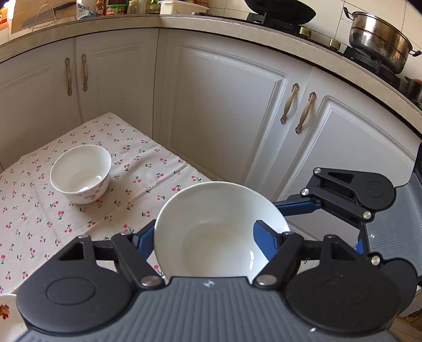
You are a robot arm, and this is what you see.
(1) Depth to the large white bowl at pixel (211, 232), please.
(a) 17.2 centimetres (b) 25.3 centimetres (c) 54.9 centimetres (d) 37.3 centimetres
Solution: (a) 17.2 centimetres
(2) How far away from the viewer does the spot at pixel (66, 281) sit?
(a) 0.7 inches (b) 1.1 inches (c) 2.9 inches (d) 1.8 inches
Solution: (d) 1.8 inches
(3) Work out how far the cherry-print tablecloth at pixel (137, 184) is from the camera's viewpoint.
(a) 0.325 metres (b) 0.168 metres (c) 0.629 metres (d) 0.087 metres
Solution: (a) 0.325 metres
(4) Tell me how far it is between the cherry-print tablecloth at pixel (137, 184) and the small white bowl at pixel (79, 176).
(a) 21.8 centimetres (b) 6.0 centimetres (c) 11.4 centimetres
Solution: (c) 11.4 centimetres
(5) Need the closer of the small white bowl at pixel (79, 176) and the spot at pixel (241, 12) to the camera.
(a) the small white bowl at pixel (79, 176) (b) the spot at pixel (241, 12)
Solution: (a) the small white bowl at pixel (79, 176)
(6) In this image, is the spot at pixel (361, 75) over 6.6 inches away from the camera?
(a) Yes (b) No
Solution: (a) Yes
